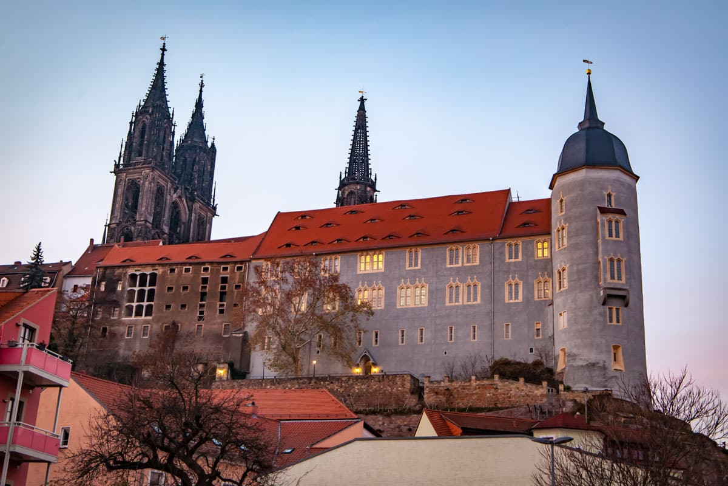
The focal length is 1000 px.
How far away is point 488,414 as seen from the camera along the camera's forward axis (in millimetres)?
62781

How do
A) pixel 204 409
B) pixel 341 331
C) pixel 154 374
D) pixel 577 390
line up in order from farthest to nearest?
1. pixel 341 331
2. pixel 577 390
3. pixel 154 374
4. pixel 204 409

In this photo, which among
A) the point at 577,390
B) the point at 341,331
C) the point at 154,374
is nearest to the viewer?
the point at 154,374

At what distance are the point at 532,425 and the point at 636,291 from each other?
2077 centimetres

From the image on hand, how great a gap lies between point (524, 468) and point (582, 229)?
34015 millimetres

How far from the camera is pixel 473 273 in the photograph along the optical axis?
7712 cm

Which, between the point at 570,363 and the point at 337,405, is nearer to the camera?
the point at 337,405

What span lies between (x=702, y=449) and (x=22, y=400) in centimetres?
2513

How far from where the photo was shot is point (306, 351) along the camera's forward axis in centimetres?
7912

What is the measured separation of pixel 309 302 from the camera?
7694 centimetres

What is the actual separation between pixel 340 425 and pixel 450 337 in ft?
88.4

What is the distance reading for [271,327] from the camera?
74.5 metres

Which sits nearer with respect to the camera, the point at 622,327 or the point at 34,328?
the point at 34,328

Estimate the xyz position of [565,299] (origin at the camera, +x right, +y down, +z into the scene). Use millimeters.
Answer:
(14141, 3977, 70188)

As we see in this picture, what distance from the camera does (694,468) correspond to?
1449 inches

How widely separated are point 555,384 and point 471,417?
17.5m

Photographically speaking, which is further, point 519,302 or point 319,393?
point 519,302

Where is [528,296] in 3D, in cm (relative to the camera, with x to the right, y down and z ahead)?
(1217, 394, 7425)

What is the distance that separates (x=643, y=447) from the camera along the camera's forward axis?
38.8 m

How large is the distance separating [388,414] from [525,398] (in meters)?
9.02

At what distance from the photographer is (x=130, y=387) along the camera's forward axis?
4069 cm

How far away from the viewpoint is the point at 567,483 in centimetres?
3516

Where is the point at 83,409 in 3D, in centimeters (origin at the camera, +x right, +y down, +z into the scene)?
(-1152, 684, 4109)
